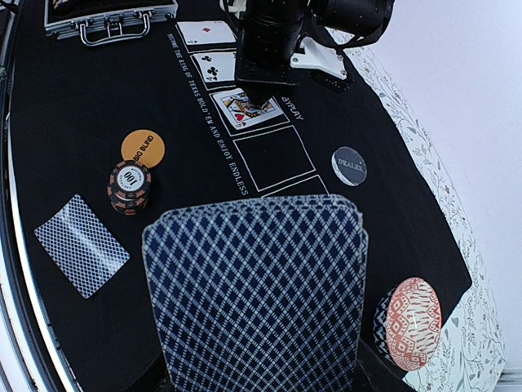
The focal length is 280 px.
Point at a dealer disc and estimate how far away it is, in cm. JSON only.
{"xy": [349, 165], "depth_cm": 39.0}
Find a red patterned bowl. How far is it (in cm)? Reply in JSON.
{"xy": [408, 322], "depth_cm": 31.7}
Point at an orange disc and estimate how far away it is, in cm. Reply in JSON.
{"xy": [143, 148], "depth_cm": 27.8}
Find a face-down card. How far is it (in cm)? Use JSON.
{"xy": [81, 243], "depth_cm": 21.9}
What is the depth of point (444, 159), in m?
0.534
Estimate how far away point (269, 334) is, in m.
0.062
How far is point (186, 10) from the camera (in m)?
0.394
